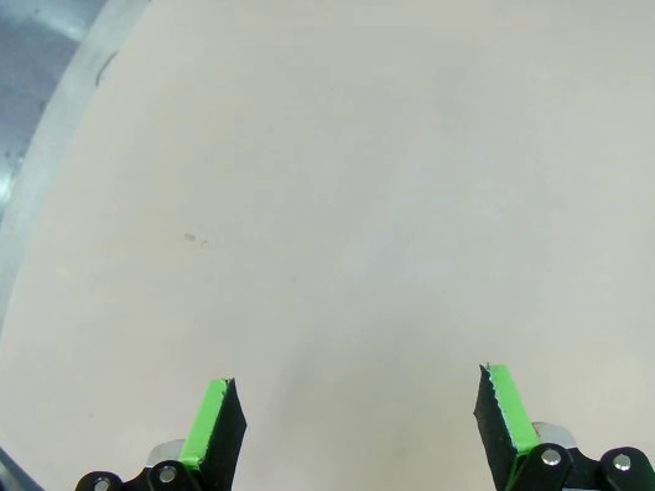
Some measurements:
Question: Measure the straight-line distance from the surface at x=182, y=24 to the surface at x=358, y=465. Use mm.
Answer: My estimate is 413 millimeters.

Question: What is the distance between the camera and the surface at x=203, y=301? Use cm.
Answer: I'd say 34.6 centimeters.

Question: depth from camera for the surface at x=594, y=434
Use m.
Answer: Around 0.283 meters.

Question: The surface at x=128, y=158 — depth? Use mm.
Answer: Roughly 369 millimeters from the viewpoint.

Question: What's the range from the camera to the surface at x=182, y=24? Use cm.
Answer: It's about 37.2 centimeters away.

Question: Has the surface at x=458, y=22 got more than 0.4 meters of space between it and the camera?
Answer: nope

